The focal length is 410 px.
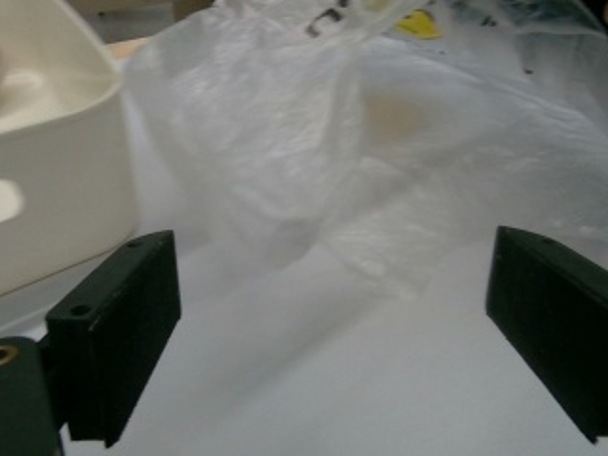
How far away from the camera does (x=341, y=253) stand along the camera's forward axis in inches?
10.00

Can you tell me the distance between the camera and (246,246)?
251mm

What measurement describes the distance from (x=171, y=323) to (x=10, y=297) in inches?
6.64

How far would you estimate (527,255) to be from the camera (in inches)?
3.47

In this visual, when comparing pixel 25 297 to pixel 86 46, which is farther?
pixel 86 46

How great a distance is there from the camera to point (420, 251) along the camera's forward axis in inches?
10.32

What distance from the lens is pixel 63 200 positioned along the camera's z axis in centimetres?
19.2

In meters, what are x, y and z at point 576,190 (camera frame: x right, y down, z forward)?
(0.209, -0.028, 0.321)

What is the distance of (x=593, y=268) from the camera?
80mm

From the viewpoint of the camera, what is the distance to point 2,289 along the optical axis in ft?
0.667

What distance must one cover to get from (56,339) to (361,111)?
34.0 centimetres

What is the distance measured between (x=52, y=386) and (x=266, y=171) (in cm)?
24.7

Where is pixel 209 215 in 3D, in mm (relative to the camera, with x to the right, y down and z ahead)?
(-61, -8, 266)

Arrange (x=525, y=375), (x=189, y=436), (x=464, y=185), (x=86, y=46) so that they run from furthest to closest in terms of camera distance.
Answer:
(x=464, y=185) > (x=86, y=46) > (x=525, y=375) > (x=189, y=436)

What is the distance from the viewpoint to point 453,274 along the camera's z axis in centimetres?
25.1

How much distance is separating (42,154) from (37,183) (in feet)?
0.048

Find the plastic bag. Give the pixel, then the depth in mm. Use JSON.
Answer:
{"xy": [420, 162], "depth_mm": 330}
